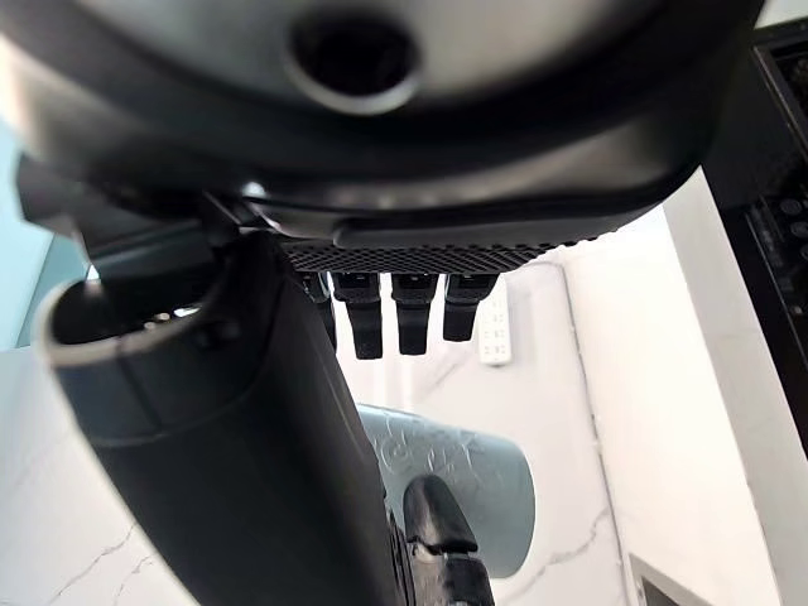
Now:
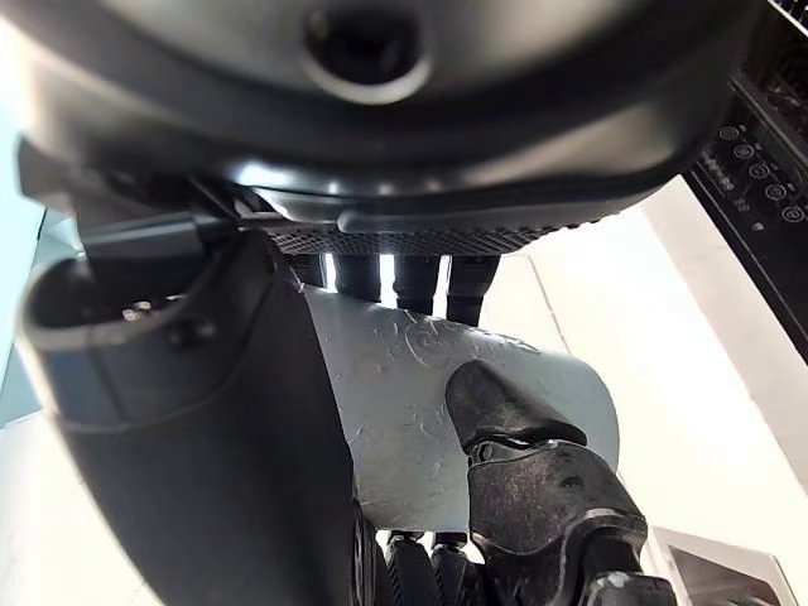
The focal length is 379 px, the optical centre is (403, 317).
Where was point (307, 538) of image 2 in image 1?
on the gripper
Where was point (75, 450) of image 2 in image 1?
on the gripper
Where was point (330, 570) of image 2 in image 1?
on the gripper
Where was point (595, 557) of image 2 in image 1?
out of view
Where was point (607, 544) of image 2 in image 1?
out of view
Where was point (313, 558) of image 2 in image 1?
on the gripper
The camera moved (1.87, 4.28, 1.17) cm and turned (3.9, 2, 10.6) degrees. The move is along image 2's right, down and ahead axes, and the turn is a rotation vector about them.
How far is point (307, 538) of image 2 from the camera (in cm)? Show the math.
In image 1: it moves with the camera, so can't triangulate
Depth by eye ≈ 6.0 cm
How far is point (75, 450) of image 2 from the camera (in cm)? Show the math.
In image 1: it moves with the camera, so can't triangulate
Depth by eye ≈ 4.4 cm
